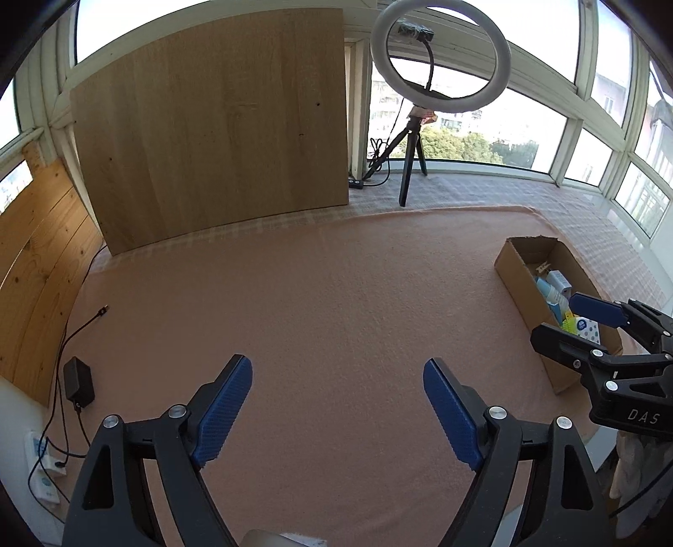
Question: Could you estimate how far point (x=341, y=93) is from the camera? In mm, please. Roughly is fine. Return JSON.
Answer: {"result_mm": 366}

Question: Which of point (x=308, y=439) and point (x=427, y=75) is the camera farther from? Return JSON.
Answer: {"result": "point (x=427, y=75)"}

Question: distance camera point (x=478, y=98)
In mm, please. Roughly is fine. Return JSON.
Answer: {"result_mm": 332}

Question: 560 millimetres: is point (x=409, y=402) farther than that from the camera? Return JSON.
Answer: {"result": false}

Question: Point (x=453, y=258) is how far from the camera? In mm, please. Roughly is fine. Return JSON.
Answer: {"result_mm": 415}

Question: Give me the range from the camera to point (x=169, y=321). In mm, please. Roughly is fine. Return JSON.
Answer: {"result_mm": 325}

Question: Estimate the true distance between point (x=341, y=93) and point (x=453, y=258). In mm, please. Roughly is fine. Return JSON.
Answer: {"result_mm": 355}

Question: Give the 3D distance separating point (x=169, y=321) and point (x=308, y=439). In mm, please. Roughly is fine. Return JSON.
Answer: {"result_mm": 261}

